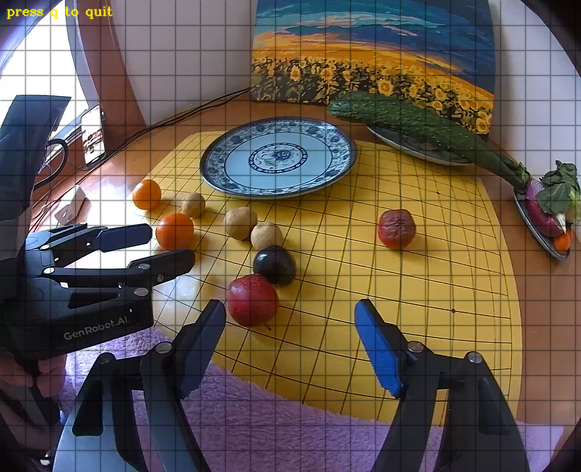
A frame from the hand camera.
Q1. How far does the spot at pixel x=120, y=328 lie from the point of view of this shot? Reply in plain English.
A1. The z-distance from the camera to the spot at pixel x=120, y=328 is 7.3 centimetres.

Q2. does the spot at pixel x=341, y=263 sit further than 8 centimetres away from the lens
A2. Yep

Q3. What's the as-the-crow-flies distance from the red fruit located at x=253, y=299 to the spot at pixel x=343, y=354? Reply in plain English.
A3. The actual distance between the red fruit located at x=253, y=299 and the spot at pixel x=343, y=354 is close to 6.4 centimetres.

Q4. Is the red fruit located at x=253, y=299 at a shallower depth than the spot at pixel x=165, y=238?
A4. Yep

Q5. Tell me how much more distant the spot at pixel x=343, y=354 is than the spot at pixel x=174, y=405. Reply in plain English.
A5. Depth-wise, the spot at pixel x=343, y=354 exceeds the spot at pixel x=174, y=405 by 7.7 centimetres.

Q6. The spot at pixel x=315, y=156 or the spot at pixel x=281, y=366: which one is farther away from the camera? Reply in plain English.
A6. Checking the spot at pixel x=315, y=156 against the spot at pixel x=281, y=366, the farther from the camera turns out to be the spot at pixel x=315, y=156.

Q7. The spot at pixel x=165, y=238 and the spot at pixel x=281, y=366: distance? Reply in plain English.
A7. Straight-line distance, the spot at pixel x=165, y=238 to the spot at pixel x=281, y=366: 12.7 centimetres.

